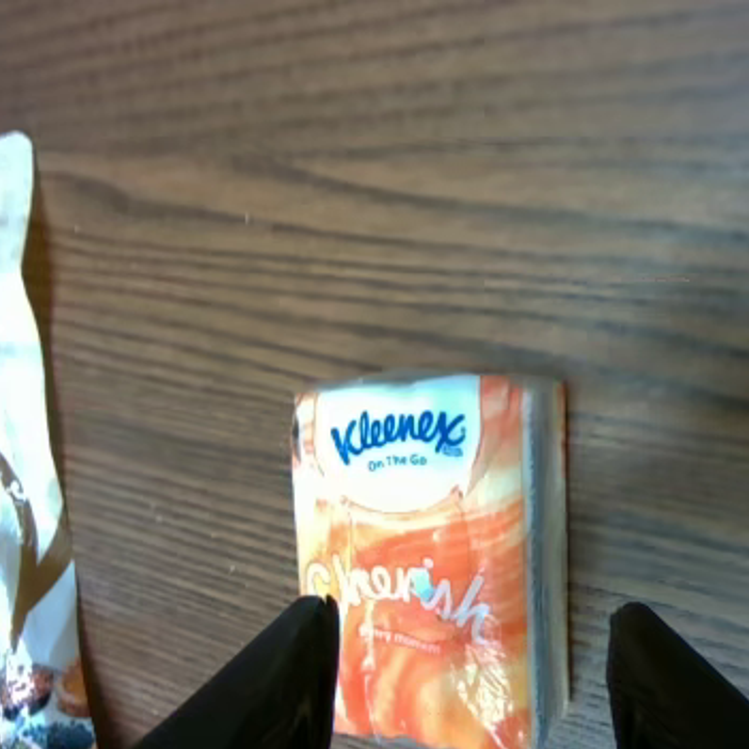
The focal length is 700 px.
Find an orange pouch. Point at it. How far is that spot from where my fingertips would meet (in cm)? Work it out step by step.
Where the fingertips would meet: at (476, 635), depth ≈ 9.5 cm
Orange pouch: at (429, 455), depth ≈ 13.2 cm
Forward = object depth − fingertip depth = 13.2 − 9.5 = 3.7 cm
Right of the fingertips ≈ -0.9 cm
Down from the fingertips ≈ -2.1 cm
Distance = √(forward² + right² + down²) = √(3.7² + (-0.9)² + (-2.1)²) = 4.3 cm
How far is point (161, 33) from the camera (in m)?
0.18
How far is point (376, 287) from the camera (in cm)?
16.3
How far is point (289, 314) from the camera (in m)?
0.17
